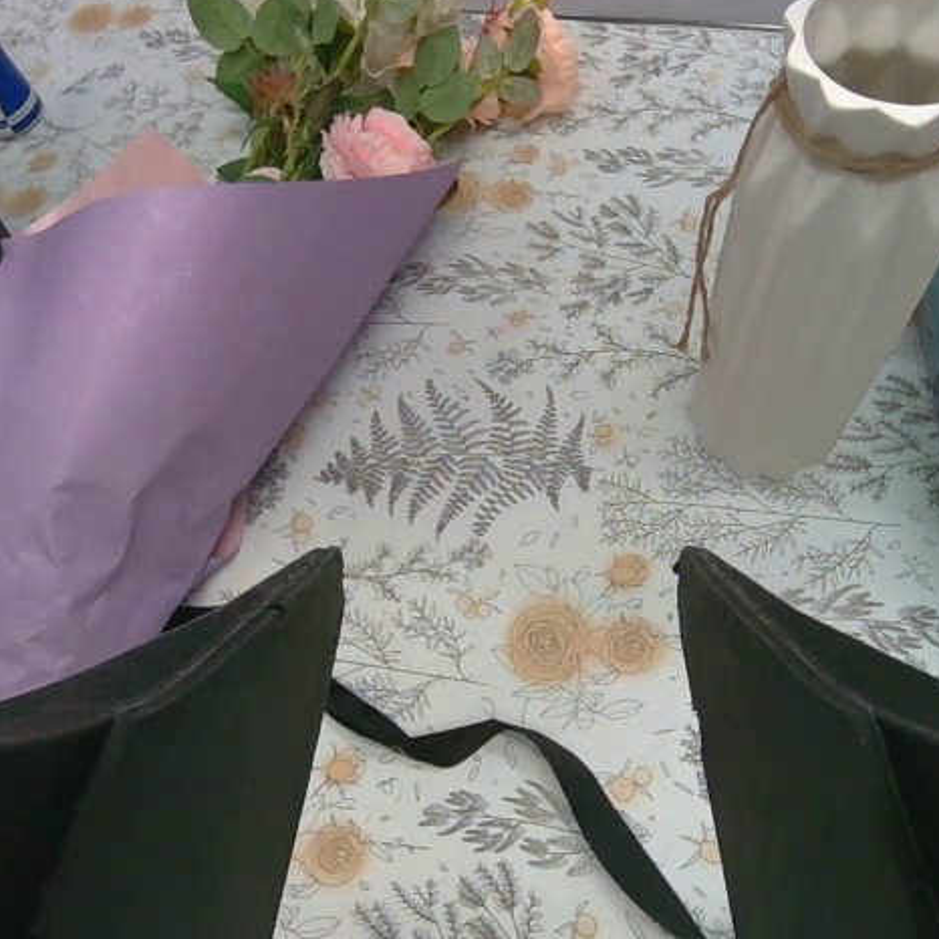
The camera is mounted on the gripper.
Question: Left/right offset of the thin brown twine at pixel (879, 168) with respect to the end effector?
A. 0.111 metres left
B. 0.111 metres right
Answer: B

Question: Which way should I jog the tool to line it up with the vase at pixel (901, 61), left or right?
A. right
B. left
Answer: A

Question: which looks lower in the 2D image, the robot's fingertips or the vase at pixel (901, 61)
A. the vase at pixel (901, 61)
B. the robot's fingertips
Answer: B

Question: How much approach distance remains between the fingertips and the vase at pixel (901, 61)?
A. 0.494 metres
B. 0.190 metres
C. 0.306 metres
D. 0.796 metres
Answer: B

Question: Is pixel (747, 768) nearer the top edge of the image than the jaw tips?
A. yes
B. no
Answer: B

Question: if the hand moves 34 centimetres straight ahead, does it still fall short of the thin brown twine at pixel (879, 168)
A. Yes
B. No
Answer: B

